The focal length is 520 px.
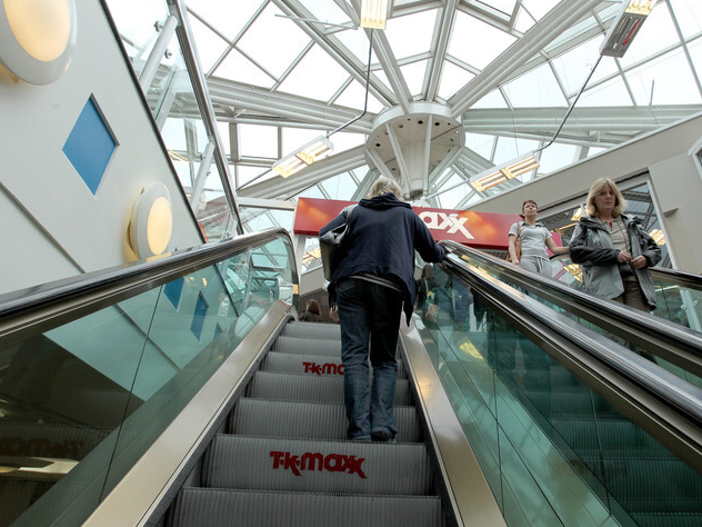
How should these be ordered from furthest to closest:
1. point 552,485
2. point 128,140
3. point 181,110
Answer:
point 181,110 > point 128,140 > point 552,485

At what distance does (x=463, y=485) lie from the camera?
6.95 feet

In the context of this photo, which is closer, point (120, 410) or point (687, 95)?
point (120, 410)

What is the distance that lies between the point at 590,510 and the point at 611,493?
10cm

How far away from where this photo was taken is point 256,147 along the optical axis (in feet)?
62.4

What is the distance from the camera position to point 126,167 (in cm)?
416

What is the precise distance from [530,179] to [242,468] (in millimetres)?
11682

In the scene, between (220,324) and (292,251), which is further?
(292,251)

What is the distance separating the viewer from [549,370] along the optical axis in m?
1.86

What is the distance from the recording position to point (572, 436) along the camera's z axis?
5.38 ft

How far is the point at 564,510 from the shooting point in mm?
1525

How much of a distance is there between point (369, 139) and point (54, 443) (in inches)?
582

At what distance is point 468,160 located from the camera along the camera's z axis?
1828 cm

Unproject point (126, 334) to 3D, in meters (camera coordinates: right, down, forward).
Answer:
(-0.87, 0.27, 2.15)

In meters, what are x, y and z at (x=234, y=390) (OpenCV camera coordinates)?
(-0.67, 0.74, 3.17)

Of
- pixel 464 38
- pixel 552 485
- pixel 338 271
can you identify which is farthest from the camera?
pixel 464 38

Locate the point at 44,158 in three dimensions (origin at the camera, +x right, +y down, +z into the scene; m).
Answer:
(-1.73, -0.60, 3.14)

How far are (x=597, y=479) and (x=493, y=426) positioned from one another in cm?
78

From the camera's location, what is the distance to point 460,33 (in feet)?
47.4

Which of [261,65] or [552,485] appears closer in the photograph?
[552,485]

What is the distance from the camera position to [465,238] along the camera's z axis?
10756 mm

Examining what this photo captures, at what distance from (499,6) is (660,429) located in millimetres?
14360

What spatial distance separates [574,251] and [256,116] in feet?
49.3
